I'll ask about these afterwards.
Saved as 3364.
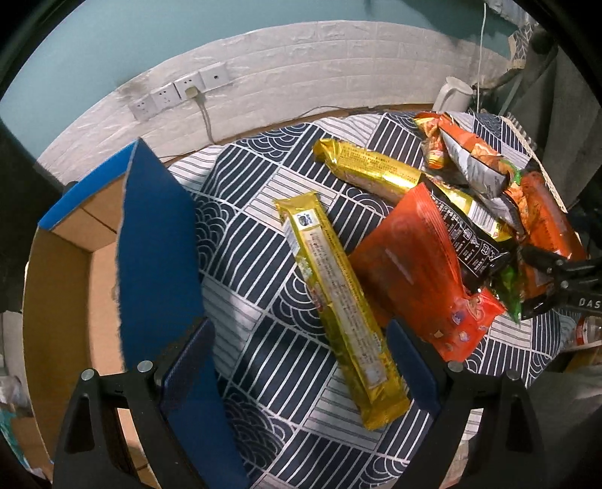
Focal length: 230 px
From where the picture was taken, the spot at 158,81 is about 45 cm away.
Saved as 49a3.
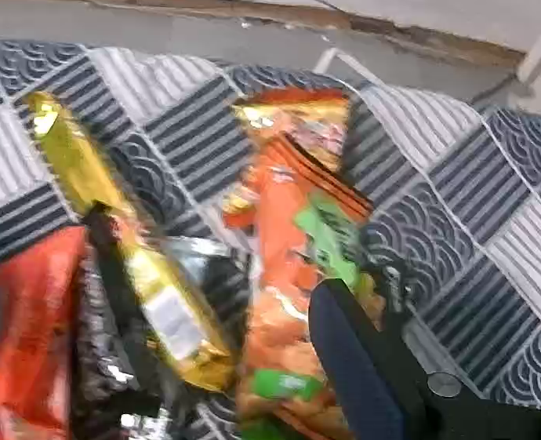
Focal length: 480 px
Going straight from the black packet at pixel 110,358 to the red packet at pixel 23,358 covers 4 cm.
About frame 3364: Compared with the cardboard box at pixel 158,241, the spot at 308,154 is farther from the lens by 10 cm.
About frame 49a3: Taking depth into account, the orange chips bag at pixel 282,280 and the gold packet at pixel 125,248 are 8 cm apart.
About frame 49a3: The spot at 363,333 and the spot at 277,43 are 84 cm apart.
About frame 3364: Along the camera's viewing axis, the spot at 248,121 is 71 cm out.
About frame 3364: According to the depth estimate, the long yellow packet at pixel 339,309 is 17 cm from the camera.
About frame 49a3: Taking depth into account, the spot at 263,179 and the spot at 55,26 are 78 cm apart.
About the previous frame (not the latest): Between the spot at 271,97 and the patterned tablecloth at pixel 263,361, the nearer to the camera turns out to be the patterned tablecloth at pixel 263,361.
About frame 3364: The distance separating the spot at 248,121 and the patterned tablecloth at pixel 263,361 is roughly 79 cm.
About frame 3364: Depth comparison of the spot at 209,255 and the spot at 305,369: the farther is the spot at 209,255.
